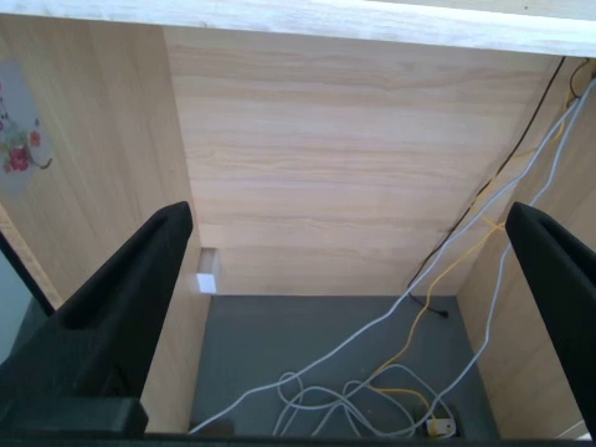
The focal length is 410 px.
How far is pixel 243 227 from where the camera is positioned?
1.00 metres

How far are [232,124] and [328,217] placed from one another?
1.063 ft

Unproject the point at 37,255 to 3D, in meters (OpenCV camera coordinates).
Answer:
(-0.251, 0.031, 0.410)

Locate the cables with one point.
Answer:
[409, 368]

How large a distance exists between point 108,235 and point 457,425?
0.94 meters

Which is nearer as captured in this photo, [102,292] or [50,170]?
[102,292]

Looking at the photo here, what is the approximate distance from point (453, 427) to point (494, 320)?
285 mm

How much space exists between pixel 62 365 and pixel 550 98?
900mm

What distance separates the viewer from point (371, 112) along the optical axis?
31.11 inches

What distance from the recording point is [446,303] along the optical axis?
1.20m

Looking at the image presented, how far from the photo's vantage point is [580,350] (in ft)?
0.30

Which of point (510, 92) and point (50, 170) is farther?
point (510, 92)

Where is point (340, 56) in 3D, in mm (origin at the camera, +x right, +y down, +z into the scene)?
(75, -287, 715)

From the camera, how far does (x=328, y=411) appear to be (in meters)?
1.00

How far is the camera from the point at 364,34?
0.21 meters

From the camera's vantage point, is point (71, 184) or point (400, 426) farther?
point (400, 426)

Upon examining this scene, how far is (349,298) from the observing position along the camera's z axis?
119.2 centimetres

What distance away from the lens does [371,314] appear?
116.4cm
